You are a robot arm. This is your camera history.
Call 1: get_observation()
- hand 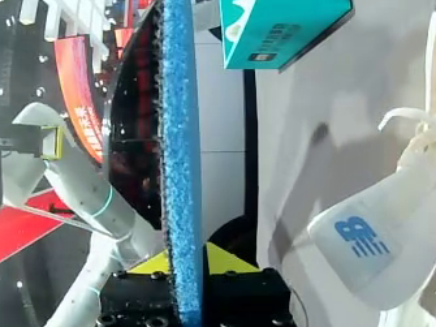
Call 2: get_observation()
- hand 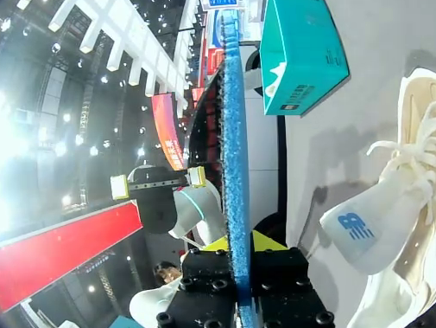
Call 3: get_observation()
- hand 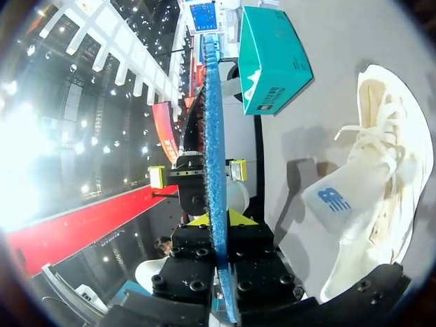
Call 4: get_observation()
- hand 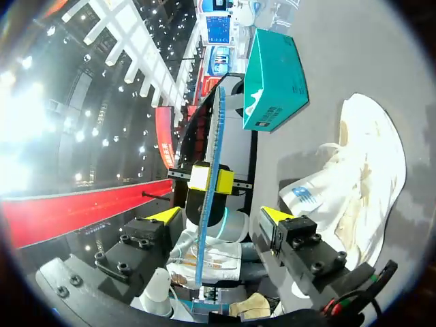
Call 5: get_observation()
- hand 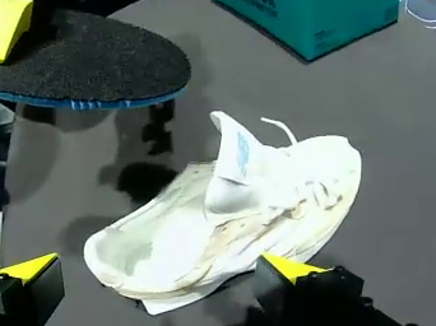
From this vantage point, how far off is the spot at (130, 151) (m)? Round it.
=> The camera is 0.40 meters from the spot at (130, 151).
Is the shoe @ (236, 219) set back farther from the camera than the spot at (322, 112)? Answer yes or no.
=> no
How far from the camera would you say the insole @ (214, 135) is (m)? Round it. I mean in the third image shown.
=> Estimated at 0.07 meters.
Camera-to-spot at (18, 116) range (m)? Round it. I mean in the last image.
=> 0.55 meters or so.
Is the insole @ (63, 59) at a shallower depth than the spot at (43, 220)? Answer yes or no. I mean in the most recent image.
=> yes
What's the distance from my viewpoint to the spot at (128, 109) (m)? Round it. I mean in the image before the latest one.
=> Depth: 4.85 meters.
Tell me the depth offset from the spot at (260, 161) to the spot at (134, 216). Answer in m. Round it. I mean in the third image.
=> Looks like 2.50 meters.
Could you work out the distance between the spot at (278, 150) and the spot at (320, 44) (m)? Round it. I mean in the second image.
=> Straight line: 2.33 meters.
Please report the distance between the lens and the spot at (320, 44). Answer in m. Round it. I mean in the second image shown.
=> Depth: 0.27 meters.
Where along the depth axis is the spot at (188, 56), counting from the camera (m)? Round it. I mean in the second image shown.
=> 6.44 meters or so.
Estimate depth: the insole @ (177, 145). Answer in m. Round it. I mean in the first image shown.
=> About 0.05 meters.
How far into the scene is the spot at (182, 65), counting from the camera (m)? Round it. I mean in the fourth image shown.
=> Its depth is about 6.64 meters.
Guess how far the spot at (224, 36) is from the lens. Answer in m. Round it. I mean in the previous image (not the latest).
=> I'd estimate 5.36 meters.
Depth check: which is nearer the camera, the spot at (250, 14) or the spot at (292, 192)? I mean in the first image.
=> Looks like the spot at (250, 14).
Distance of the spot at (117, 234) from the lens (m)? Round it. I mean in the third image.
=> Close to 4.38 meters.
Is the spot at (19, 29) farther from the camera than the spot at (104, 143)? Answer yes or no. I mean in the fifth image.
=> no
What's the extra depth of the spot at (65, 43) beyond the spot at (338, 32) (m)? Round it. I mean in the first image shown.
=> It's 5.09 meters deeper.
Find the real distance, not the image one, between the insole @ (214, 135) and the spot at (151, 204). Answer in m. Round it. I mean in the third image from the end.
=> roughly 6.92 meters
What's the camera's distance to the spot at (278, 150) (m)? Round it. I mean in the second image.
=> 2.50 meters, roughly.
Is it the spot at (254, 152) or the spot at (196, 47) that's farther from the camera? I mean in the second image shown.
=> It's the spot at (196, 47).
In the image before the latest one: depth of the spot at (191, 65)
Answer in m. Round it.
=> 6.90 meters from the camera.
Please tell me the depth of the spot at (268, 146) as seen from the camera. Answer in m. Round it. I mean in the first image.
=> Its depth is about 0.81 meters.
